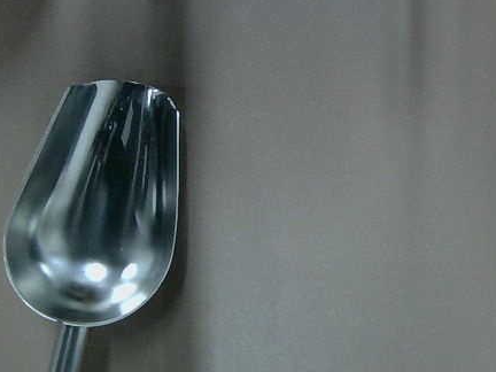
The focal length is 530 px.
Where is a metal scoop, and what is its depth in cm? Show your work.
Location: (90, 235)
Opposite edges: (6, 230), (155, 291)
Span in pixels = sqrt((155 - 6)**2 + (291 - 230)**2) = 161 px
Physical span ~ 9.3 cm
Depth = focal length * physical span / span in pixels = 530 * 9.3 / 161 = 30.6 cm
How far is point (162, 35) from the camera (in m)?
0.339
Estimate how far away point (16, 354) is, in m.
0.352
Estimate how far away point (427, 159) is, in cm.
35.0
